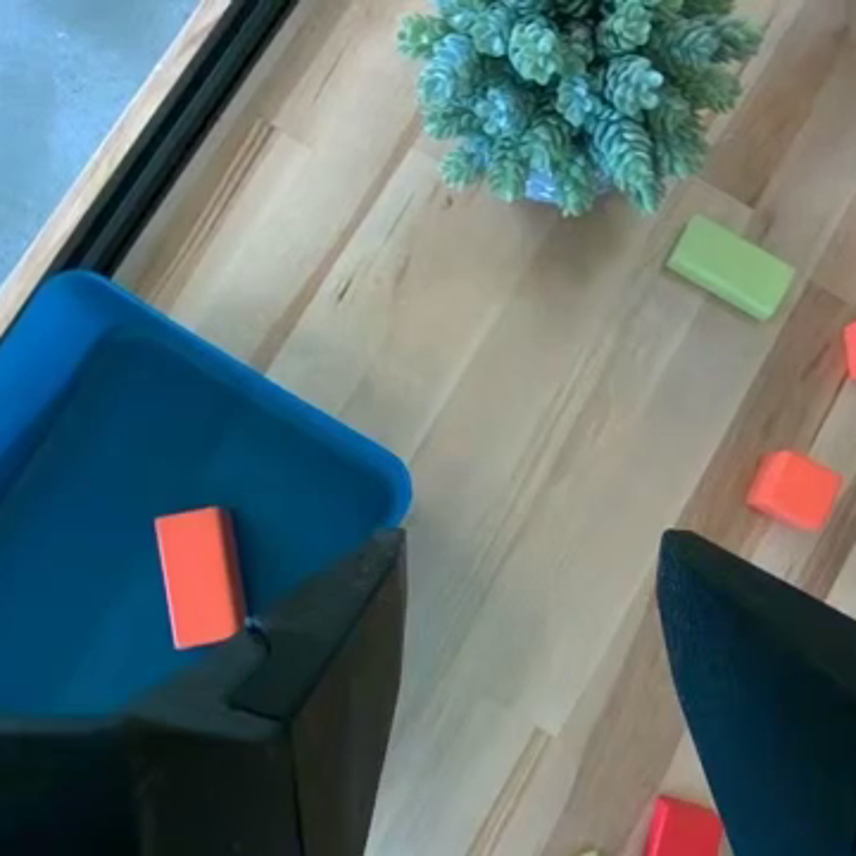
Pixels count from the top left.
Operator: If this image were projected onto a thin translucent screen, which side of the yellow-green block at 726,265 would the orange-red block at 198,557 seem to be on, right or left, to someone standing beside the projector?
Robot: left
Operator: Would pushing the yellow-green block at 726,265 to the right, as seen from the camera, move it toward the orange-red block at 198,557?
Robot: no
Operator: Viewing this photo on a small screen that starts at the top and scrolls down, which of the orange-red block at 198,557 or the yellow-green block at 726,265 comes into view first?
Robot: the yellow-green block
